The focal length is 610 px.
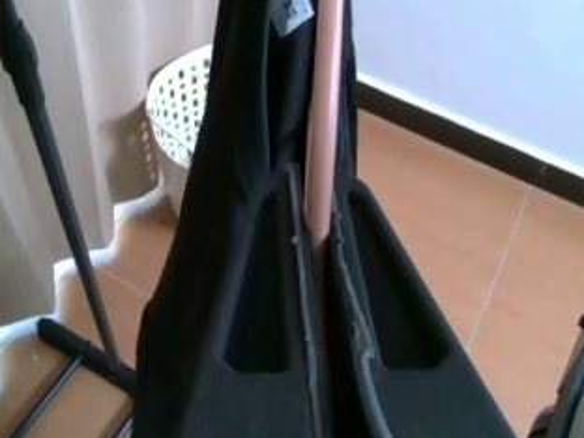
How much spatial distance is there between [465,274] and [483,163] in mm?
370

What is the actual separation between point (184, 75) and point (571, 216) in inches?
42.29

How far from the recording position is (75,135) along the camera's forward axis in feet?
3.338

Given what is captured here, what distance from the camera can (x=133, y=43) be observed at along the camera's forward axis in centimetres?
98.7

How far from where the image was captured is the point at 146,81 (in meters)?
1.086

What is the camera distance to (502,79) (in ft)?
4.876

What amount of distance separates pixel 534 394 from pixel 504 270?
309 millimetres

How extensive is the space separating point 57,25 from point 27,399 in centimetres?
74.1

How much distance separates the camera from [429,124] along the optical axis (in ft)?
5.531

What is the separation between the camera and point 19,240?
3.381 feet

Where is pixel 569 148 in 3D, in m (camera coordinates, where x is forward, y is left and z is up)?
(1.517, -0.678, 0.172)

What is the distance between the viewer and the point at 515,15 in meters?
1.359

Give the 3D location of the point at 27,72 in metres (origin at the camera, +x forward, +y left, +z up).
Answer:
(0.579, 0.260, 0.144)

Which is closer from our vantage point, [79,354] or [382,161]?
[79,354]

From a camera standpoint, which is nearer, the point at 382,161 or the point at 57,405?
the point at 57,405

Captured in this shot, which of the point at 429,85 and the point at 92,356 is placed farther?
the point at 429,85

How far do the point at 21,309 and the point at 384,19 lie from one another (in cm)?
109.2

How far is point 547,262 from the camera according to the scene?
1.520m

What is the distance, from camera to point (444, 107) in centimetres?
162.9

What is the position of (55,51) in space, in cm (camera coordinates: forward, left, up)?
(88.3, 35.4, 24.9)

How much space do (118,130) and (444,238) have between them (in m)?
0.845
